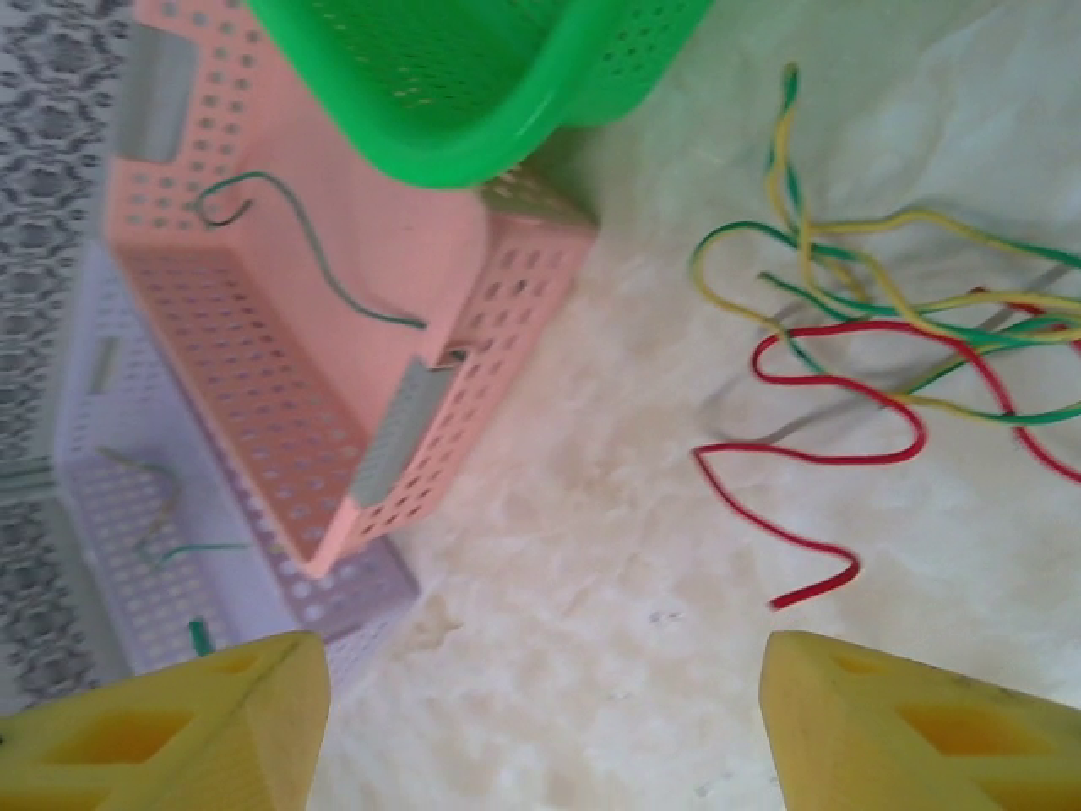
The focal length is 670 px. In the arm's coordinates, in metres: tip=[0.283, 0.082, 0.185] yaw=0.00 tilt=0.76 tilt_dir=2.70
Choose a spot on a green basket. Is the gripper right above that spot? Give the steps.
Green basket: at (445, 88)
Spot straight below the gripper: (877, 452)
Offset right in the image ≈ -0.143 m
Offset up in the image ≈ 0.132 m
Image right, in the arm's axes = (cos(yaw), sin(yaw)) = (cos(0.00), sin(0.00)) = (1.000, 0.000)
Image up, in the arm's axes = (-sin(yaw), cos(yaw)) = (0.000, 1.000)
Move = offset right * image right + offset up * image up = -0.143 * (1.000, 0.000) + 0.132 * (0.000, 1.000) = (-0.143, 0.132) m
Goal = tip + move = (0.283, 0.082) + (-0.143, 0.132) = (0.140, 0.214) m
Length of the move = sqrt((-0.143)^2 + 0.132^2) = 0.195 m
Lined up (within 0.02 m)? 0.195 >= 0.02, so no
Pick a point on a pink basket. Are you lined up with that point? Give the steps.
Pink basket: at (294, 379)
Spot straight below the gripper: (877, 452)
Offset right in the image ≈ -0.330 m
Offset up in the image ≈ 0.007 m
Image right, in the arm's axes = (cos(yaw), sin(yaw)) = (cos(0.00), sin(0.00)) = (1.000, 0.000)
Image up, in the arm's axes = (-sin(yaw), cos(yaw)) = (0.000, 1.000)
Move = offset right * image right + offset up * image up = -0.330 * (1.000, 0.000) + 0.007 * (0.000, 1.000) = (-0.330, 0.007) m
Goal = tip + move = (0.283, 0.082) + (-0.330, 0.007) = (-0.047, 0.089) m
Length of the move = sqrt((-0.330)^2 + 0.007^2) = 0.330 m
Lined up (within 0.02 m)? 0.330 >= 0.02, so no
